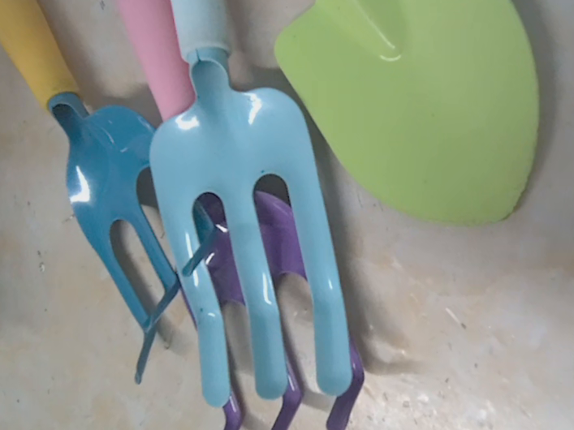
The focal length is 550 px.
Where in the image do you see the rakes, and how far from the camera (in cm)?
(241, 164), 19.8 cm

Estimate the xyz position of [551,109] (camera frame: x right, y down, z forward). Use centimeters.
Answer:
(7.7, -2.8, 14.7)

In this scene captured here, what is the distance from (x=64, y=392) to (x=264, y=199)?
16.3 centimetres

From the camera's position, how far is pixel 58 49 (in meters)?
0.266

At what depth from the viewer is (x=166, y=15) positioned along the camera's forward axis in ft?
0.704

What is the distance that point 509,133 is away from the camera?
5.85 inches

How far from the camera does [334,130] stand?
18.4 cm

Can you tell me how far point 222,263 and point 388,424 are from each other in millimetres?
82

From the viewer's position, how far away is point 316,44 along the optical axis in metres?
0.184

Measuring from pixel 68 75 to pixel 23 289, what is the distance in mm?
113

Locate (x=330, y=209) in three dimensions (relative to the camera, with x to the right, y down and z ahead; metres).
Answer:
(0.017, -0.002, 0.194)

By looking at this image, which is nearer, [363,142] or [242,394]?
[363,142]

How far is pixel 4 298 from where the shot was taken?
32.1cm

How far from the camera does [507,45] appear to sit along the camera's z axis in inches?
5.74

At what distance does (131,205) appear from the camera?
24.0cm

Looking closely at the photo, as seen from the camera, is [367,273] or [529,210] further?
[367,273]

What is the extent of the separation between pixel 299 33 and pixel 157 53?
0.057 m

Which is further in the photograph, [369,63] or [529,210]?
[369,63]
